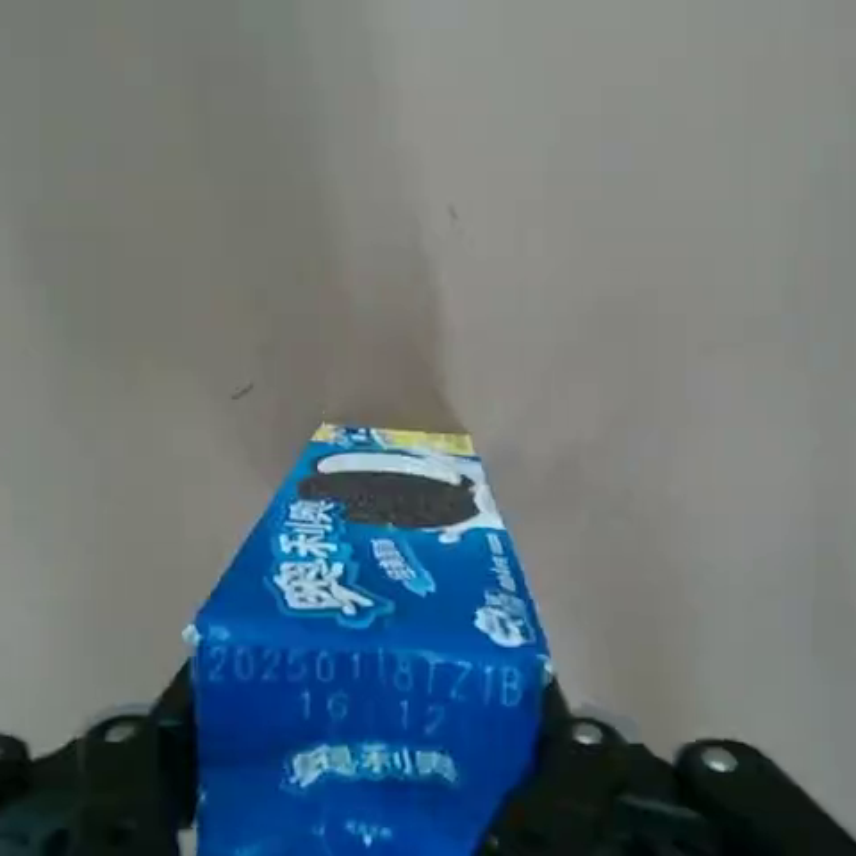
What translation, sideways and vertical only, points the jaws at the blue cookie packet near 377,609? (Unit: meters)
0.003 m right; 0.025 m up

